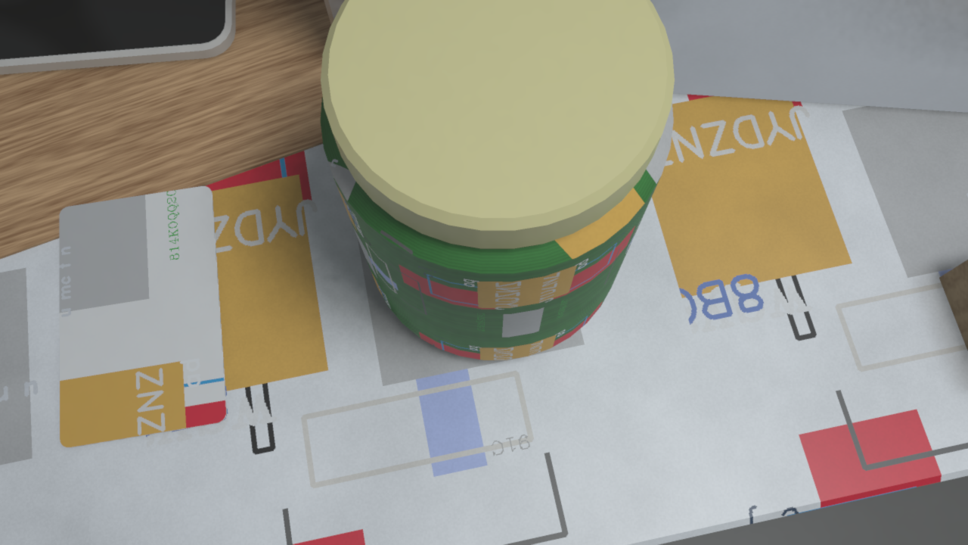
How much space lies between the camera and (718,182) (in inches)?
12.01

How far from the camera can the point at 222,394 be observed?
0.913ft

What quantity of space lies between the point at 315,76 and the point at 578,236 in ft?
0.540

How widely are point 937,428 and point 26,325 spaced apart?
1.007 feet

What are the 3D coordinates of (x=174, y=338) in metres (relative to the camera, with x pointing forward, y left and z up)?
(0.285, 0.105, -0.022)

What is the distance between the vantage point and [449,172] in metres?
0.181

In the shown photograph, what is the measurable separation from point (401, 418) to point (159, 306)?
3.61 inches

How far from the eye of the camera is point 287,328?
0.288 meters

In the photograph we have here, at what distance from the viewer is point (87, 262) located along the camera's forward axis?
29.4cm

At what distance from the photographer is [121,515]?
268 mm

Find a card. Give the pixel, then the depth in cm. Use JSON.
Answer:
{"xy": [139, 318], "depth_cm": 28.7}

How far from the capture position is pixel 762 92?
31.1cm

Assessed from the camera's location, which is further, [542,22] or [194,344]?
[194,344]

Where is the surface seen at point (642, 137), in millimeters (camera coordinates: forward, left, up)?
(184, -35, 29)

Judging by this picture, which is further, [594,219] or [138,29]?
[138,29]

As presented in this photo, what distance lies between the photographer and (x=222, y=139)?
31.0cm

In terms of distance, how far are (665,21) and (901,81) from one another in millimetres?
91

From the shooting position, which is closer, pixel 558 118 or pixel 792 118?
pixel 558 118
